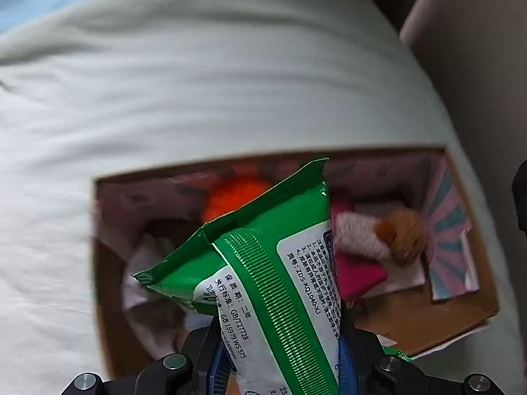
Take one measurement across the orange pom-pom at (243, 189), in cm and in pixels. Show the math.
Real size ≈ 4.9 cm
Opposite edges: (206, 205), (265, 180)
Apparent size = √((265 - 206)² + (205 - 180)²) = 64 px
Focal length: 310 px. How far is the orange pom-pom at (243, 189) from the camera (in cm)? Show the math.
Depth = focal length × real size / apparent size = 310 × 4.9 / 64 = 23.7 cm
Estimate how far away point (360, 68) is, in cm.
39.2
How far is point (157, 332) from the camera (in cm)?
23.2
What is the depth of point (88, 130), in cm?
30.5
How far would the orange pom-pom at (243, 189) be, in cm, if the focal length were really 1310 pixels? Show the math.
Depth = focal length × real size / apparent size = 1310 × 4.9 / 64 = 100.3 cm
